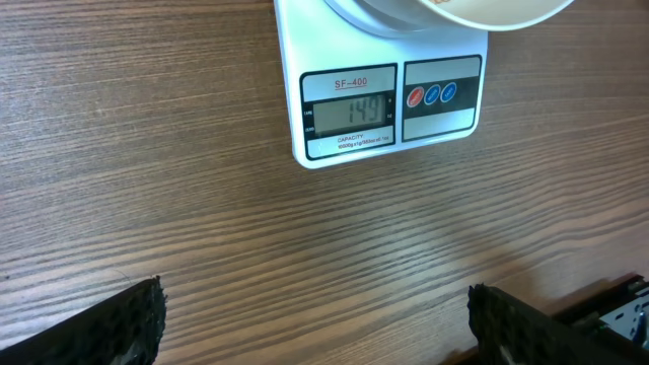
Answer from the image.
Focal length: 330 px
the display at 359,112 width (real)	2 centimeters
